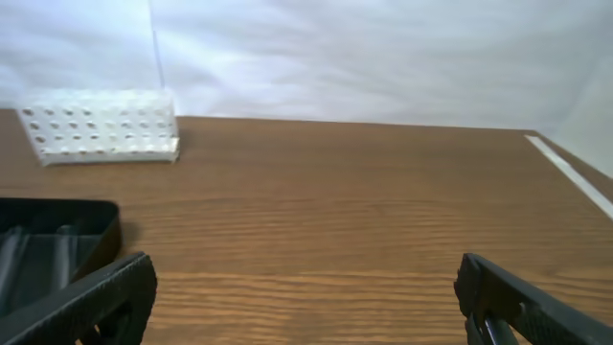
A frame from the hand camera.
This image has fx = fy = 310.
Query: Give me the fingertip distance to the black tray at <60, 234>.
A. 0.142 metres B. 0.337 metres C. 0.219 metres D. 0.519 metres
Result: B. 0.337 metres
